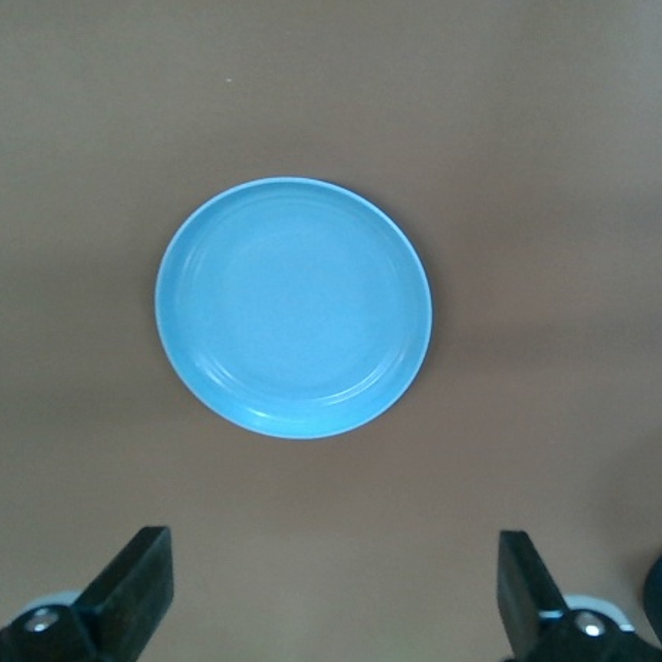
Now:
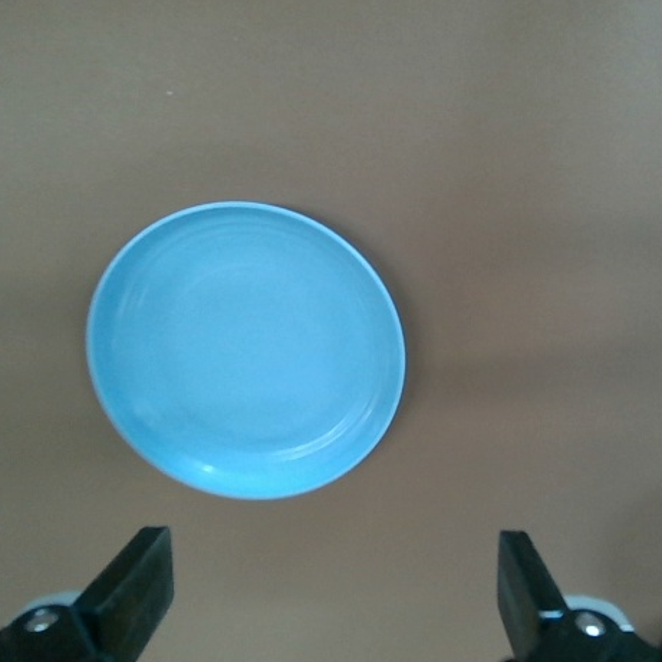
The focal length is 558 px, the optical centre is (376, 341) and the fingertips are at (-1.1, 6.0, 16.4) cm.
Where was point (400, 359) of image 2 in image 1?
[427, 316]
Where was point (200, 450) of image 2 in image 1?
[250, 397]
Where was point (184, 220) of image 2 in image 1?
[242, 193]
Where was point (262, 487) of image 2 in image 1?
[303, 428]
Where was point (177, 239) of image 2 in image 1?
[234, 210]
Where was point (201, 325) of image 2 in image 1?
[253, 287]
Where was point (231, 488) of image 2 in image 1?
[277, 430]
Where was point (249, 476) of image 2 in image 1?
[292, 419]
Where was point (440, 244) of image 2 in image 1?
[463, 216]
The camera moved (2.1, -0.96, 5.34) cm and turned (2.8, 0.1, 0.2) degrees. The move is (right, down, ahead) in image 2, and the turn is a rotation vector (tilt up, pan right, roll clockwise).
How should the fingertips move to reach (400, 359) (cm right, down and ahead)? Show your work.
Match in image 1: (427, 316)
Lens distortion: small
Without the rotation = (427, 316) rotated by (-2.8, -0.1, -0.2) degrees = (426, 343)
Shift in x = 426 - 400 = 26 px
Pixels from centre = 426 - 376 = 50 px
Depth = (focal length × move right - pixels from centre × move ahead) / shift = (558 × 2.1 - 50 × 5.34) / 26 = (1171.8 - 267) / 26 = 904.8 / 26 = 34.8 cm
Right of the camera = (x - centre x) × depth / focal length = (400 - 376) × 34.8 / 558 = 1.5 cm
Down from the camera = (y - centre y) × depth / focal length = (359 - 341) × 34.8 / 558 = 1.1 cm
Offset = (right, down, depth) - fingertips = (1.5, 1.1, 34.8) - (-1.1, 6.0, 16.4) = (2.6, -4.9, 18.4) cm
Between the fingers? no
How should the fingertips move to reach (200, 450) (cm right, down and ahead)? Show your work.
Match in image 1: (250, 397)
Lens distortion: small
Without the rotation = (250, 397) rotated by (-2.8, -0.1, -0.2) degrees = (248, 425)
Shift in x = 248 - 200 = 48 px
Pixels from centre = 248 - 376 = -128 px
Depth = (focal length × move right - pixels from centre × move ahead) / shift = (558 × 2.1 - (-128) × 5.34) / 48 = (1171.8 - (-683.52)) / 48 = 1855.32 / 48 = 38.7 cm
Right of the camera ≈ -12.4 cm
Down from the camera ≈ 7.6 cm
Offset = (right, down, depth) - fingertips = (-12.4, 7.6, 38.7) - (-1.1, 6.0, 16.4) = (-11.3, 1.6, 22.3) cm
Between the fingers? no
